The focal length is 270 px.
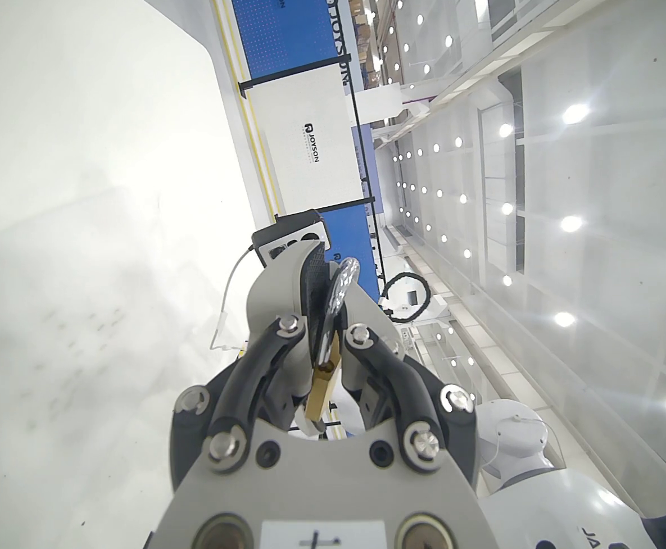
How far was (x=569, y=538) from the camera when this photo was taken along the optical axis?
0.28 m

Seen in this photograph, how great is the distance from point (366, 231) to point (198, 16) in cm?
229.2

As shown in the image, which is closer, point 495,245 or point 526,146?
point 526,146

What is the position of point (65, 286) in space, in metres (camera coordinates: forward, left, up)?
(0.214, 0.226, -0.010)

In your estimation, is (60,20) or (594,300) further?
(594,300)

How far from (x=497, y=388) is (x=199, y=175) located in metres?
6.71

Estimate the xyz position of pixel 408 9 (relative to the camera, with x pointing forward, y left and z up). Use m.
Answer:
(5.640, -1.717, 6.040)

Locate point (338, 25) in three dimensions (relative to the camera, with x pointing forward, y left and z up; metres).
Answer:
(2.229, -0.049, 2.201)

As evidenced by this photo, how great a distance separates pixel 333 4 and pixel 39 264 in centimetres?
302.2

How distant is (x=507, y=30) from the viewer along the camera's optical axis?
370.6 centimetres

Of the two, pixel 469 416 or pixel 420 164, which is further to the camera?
pixel 420 164

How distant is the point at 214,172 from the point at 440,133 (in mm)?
7322

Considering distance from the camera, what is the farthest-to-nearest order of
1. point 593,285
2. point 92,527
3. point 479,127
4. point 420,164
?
point 420,164 → point 479,127 → point 593,285 → point 92,527

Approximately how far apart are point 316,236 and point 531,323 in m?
6.23

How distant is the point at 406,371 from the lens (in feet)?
0.26

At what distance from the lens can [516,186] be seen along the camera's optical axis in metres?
4.76

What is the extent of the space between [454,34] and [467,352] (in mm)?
6561

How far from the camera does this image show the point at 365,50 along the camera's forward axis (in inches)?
242.79

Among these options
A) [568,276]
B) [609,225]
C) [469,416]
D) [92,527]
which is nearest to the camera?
[469,416]

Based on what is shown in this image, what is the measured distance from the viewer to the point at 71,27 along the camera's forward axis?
0.23 meters

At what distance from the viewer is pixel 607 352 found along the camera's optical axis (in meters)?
3.74

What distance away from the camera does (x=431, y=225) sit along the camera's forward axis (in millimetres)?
7578

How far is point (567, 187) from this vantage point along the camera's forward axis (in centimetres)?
383.5
